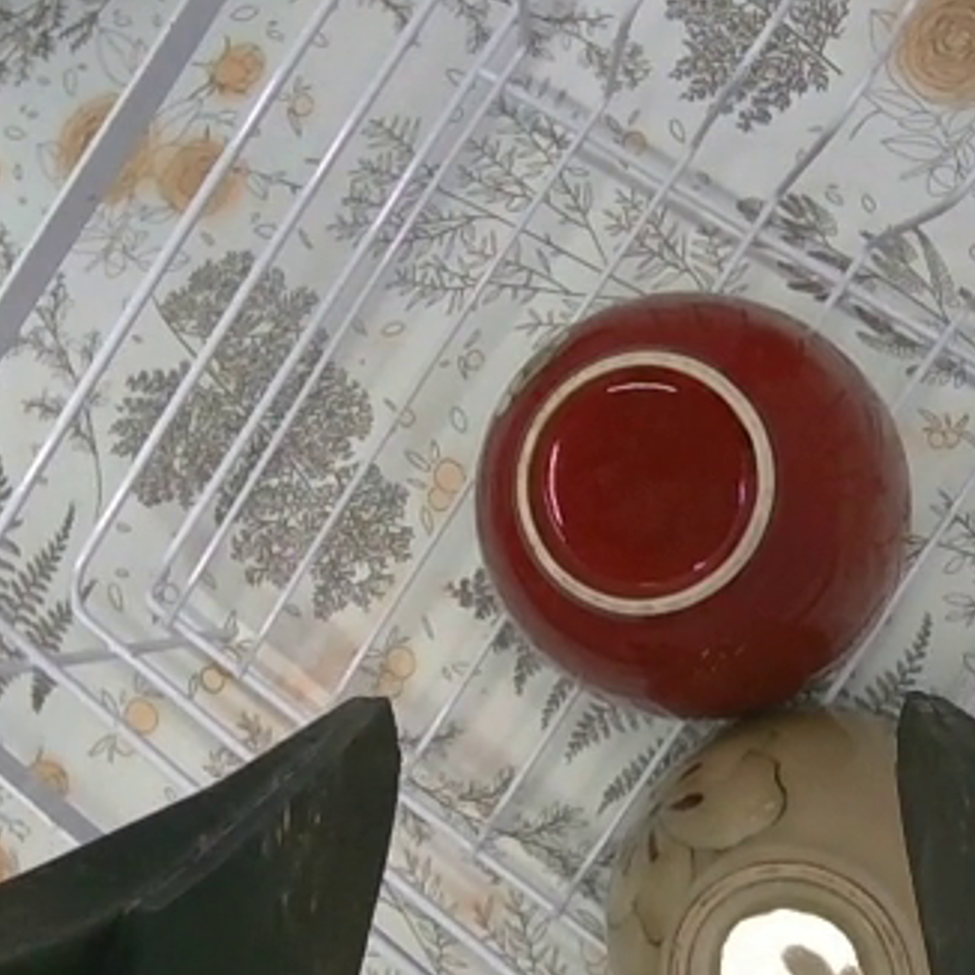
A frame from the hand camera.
Q1. Is the red bowl located at [692, 483] narrow enough to fit in the gripper, which opens to 0.2 metres?
A1. Yes

Q2. Does the red bowl located at [692, 483] need moving right or left to be centred horizontally in the frame?
A2. Left

